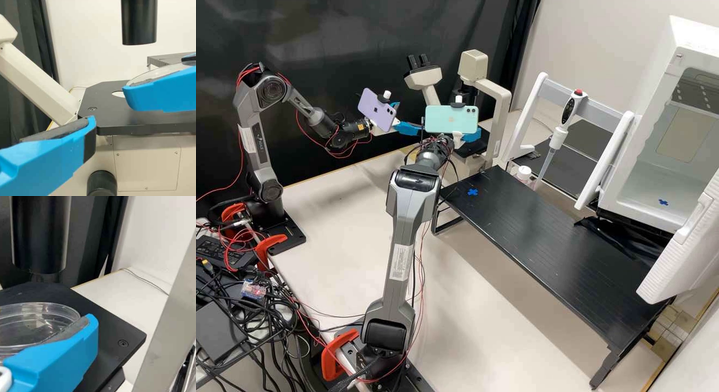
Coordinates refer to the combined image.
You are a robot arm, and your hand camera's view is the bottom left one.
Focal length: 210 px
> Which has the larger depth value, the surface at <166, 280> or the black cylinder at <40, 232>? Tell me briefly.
That's the surface at <166, 280>.
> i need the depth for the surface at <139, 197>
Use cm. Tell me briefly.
It's roughly 86.5 centimetres from the lens.
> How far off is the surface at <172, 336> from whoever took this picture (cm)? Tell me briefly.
The camera is 12.1 centimetres from the surface at <172, 336>.
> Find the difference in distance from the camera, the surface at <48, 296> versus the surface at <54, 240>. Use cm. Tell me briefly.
About 13.2 centimetres.
